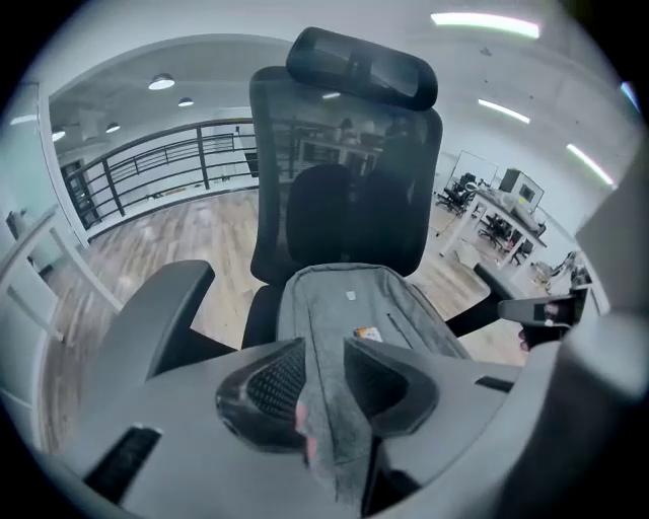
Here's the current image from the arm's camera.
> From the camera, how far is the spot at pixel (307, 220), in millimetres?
Close to 321 millimetres.
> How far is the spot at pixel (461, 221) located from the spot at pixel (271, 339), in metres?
Around 1.803 metres.
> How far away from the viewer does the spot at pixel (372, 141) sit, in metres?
Looks like 0.290 metres.
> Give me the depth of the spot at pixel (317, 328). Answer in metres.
Around 0.262 metres.
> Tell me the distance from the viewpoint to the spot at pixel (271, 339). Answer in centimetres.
Close to 26.1 centimetres.
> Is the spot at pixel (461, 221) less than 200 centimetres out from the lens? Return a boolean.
True
